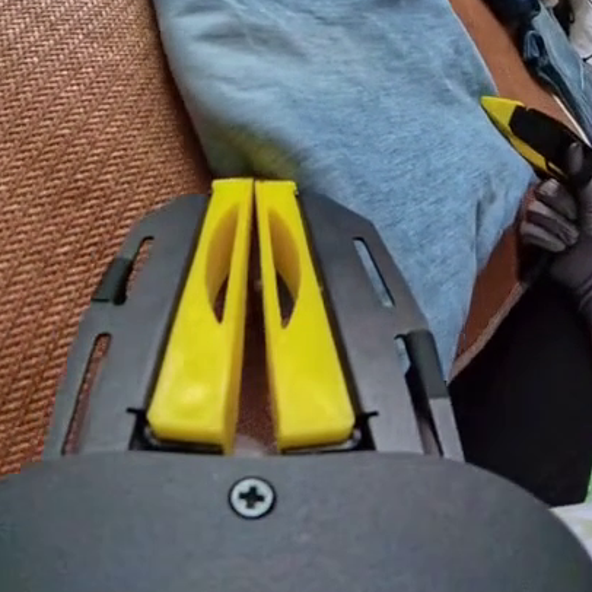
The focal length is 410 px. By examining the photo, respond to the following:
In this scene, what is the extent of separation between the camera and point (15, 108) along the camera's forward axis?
0.216m

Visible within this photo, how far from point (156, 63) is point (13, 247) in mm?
187

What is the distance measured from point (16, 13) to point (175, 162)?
0.593ft

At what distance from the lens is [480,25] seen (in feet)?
2.452

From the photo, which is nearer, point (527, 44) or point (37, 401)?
point (37, 401)

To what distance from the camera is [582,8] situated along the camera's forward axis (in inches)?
45.75

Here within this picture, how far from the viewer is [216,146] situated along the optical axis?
10.94 inches

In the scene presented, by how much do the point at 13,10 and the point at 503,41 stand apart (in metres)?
1.033

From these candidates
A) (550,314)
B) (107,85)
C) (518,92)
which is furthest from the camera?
(518,92)

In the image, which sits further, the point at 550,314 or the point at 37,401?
the point at 550,314

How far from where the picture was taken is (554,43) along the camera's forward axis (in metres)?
1.025

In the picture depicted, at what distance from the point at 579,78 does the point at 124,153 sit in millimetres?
1484

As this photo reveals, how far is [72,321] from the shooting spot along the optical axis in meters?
0.221

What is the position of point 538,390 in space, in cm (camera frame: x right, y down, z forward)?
(38.5, 16.9, 60.7)

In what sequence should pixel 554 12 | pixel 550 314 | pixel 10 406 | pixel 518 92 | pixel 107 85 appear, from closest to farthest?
pixel 10 406
pixel 107 85
pixel 550 314
pixel 518 92
pixel 554 12

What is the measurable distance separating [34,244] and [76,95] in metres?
0.114

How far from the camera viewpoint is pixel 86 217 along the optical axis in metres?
0.242

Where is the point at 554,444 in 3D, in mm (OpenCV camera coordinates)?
(405, 255, 581)

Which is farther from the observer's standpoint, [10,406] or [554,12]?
[554,12]

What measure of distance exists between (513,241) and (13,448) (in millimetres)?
645

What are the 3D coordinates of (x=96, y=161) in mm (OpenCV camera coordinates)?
(-136, -87, 248)

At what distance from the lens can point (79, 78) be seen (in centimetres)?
24.4

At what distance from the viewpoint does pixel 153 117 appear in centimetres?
27.5
